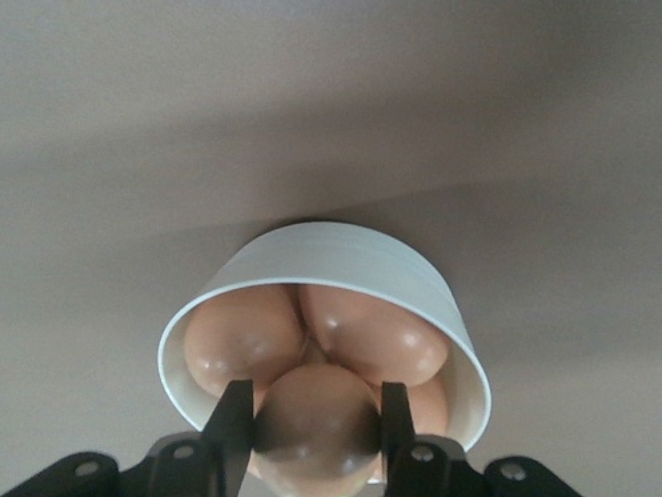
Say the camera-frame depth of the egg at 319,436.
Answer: 0.139 meters
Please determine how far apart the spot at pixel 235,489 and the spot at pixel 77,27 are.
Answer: 0.145 meters
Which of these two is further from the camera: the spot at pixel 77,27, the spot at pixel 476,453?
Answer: the spot at pixel 476,453
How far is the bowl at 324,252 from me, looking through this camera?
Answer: 0.169 meters
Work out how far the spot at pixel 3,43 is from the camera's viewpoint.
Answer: 0.169 meters
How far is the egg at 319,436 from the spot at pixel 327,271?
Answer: 0.047 meters
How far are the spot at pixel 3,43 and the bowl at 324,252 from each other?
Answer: 0.125 meters
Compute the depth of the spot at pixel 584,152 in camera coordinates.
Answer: 0.164 meters
